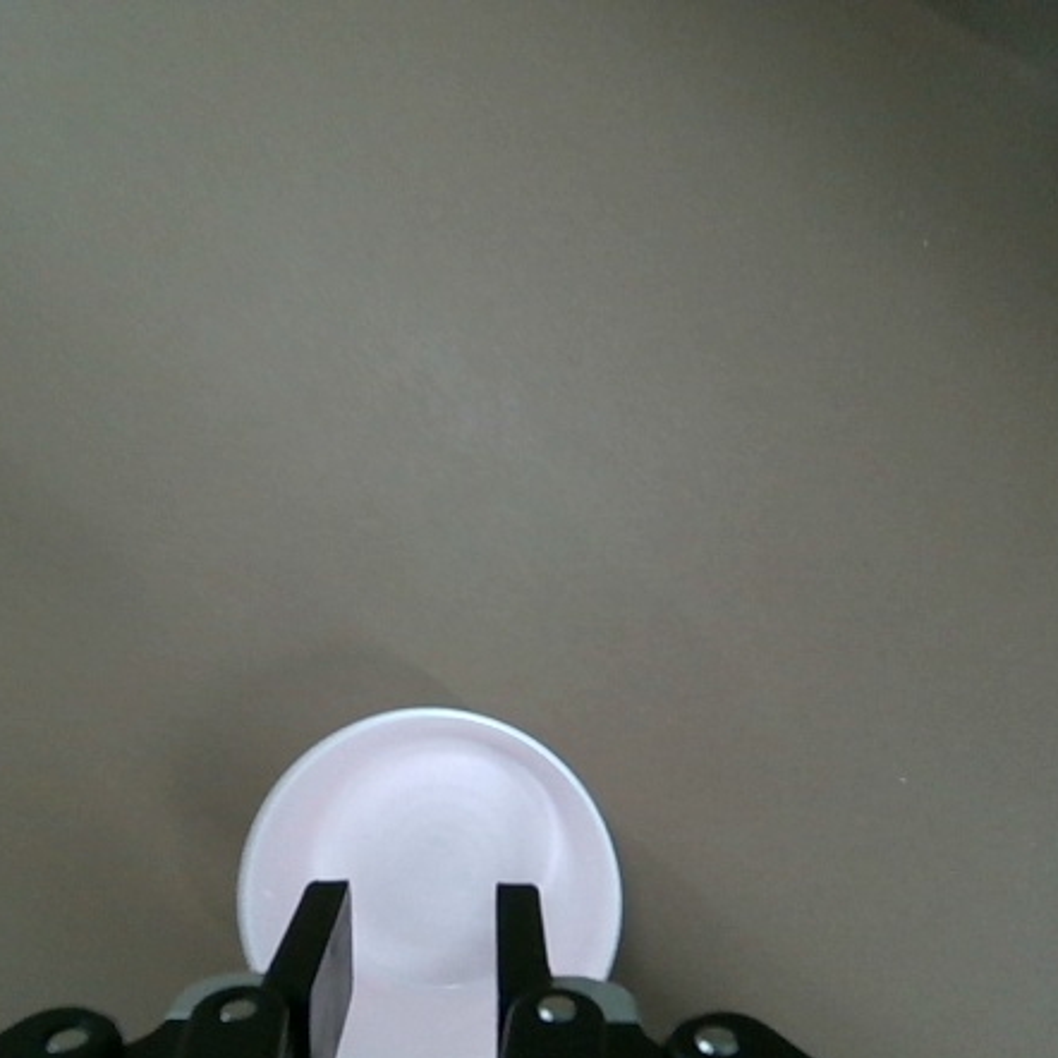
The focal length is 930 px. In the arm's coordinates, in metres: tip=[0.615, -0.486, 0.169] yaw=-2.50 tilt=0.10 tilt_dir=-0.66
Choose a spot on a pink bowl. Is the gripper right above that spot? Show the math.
Pink bowl: at (424, 803)
Where the gripper would land: (464, 764)
Error right in the image ~ -0.015 m
Error up in the image ~ -0.015 m
Image right, in the arm's axes = (cos(yaw), sin(yaw)) = (cos(-2.50), sin(-2.50)) = (-0.801, -0.598)
Image up, in the arm's axes = (-sin(yaw), cos(yaw)) = (0.598, -0.801)
Move = error right * image right + error up * image up = -0.015 * (-0.801, -0.598) + (-0.015) * (0.598, -0.801) = (0.003, 0.021) m
Goal = tip + move = (0.615, -0.486) + (0.003, 0.021) = (0.618, -0.465) m
Distance to move = sqrt(0.003**2 + 0.021**2) = 0.021 m
Lined up (within 0.02 m)? 0.021 >= 0.02, so no
